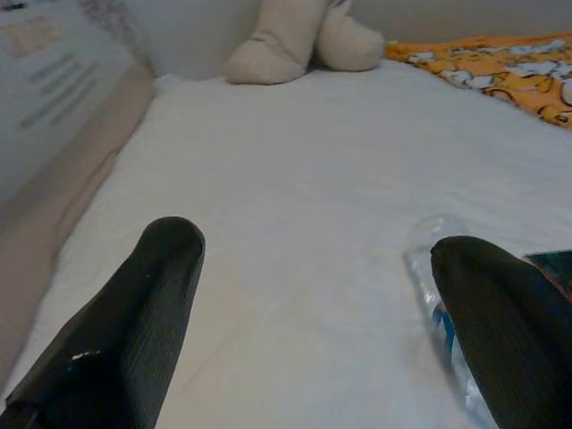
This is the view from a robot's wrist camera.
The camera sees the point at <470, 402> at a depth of 10.6 inches.
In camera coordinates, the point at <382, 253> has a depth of 16.1 inches.
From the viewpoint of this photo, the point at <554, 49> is 46.6 inches away.
